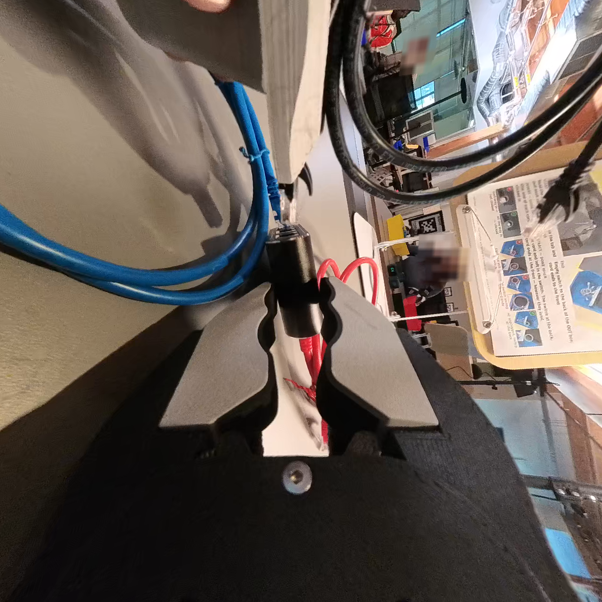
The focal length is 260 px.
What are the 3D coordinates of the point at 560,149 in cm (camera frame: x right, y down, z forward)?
(40.9, -23.8, 40.1)

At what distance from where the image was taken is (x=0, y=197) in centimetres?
7.3

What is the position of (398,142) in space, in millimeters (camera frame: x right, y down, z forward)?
(1455, -2352, 3791)

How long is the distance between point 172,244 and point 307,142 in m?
0.073

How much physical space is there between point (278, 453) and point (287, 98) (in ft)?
0.586

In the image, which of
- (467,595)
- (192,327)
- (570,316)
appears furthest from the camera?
(570,316)

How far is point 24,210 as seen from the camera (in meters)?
0.076

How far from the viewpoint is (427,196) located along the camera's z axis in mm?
127

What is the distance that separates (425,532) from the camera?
43 mm

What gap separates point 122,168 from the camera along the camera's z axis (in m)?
0.104

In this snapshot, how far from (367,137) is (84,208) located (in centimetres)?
11.3

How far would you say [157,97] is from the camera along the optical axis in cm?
12.2

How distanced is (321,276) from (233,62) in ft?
0.514

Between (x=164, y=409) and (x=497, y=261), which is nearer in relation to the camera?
(x=164, y=409)

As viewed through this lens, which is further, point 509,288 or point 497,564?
point 509,288

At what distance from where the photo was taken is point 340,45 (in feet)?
0.284

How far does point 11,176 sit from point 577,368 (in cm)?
588.2

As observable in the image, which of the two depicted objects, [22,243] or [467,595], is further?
[22,243]

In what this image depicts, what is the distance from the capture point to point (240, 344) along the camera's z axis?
87 mm

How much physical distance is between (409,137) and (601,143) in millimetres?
4031

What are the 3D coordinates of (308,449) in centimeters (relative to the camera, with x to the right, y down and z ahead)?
(0.6, 11.2, 19.3)

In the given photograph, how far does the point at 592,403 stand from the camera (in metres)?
3.472

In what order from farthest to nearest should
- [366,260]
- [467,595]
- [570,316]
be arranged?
[570,316]
[366,260]
[467,595]
